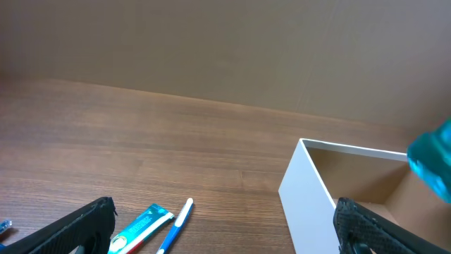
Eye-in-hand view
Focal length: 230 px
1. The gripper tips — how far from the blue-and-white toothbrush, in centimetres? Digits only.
20.1
